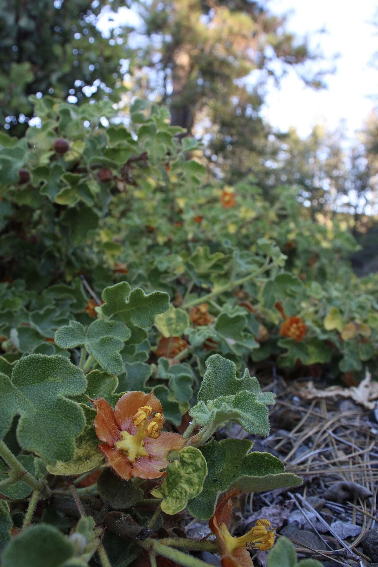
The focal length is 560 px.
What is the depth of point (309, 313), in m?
0.506
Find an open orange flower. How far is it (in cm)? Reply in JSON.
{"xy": [135, 436], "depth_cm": 23.3}
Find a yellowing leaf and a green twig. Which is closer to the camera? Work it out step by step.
Yellowing leaf: pixel (182, 480), depth ≈ 21.9 cm
Green twig: pixel (227, 286), depth ≈ 43.1 cm
Comparison: 21.9 < 43.1
Answer: yellowing leaf
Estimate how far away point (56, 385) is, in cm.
21.1
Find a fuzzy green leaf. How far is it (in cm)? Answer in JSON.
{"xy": [237, 473], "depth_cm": 23.1}
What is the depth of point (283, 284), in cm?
43.9
